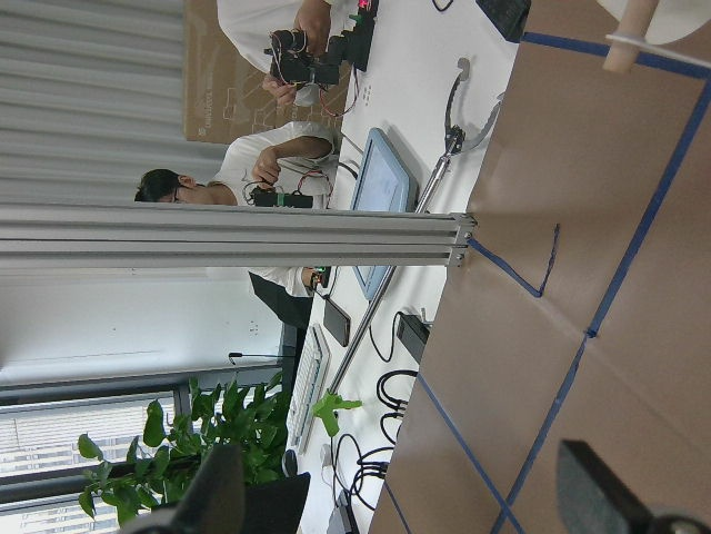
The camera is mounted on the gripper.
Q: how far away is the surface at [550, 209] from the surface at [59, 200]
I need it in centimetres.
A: 48.2 cm.
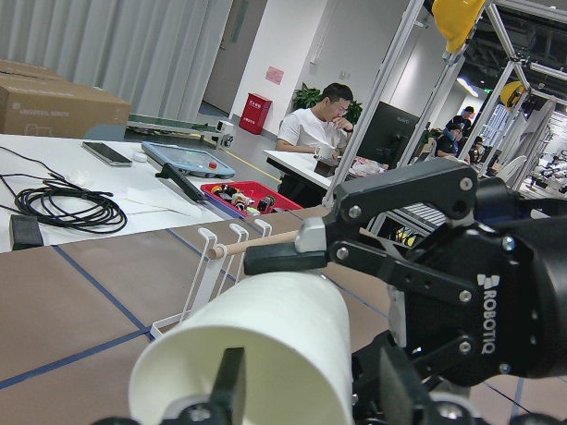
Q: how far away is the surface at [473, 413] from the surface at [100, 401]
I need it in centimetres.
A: 46.4 cm.
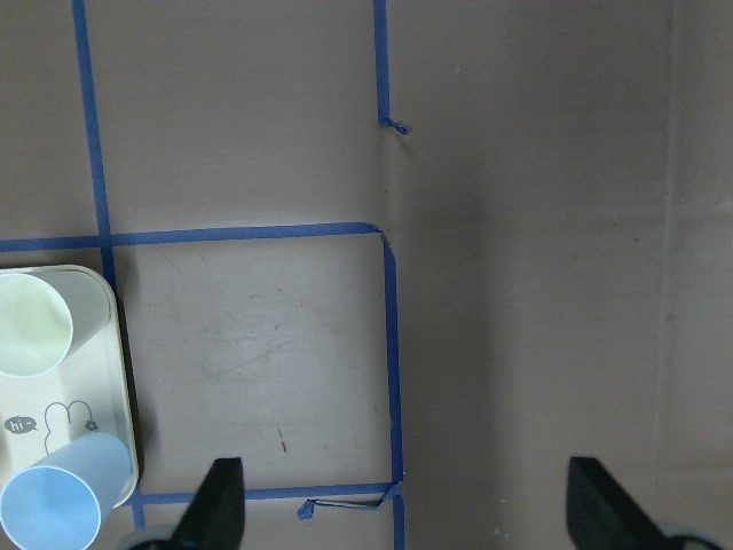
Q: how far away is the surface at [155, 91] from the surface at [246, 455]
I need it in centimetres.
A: 32.2 cm.
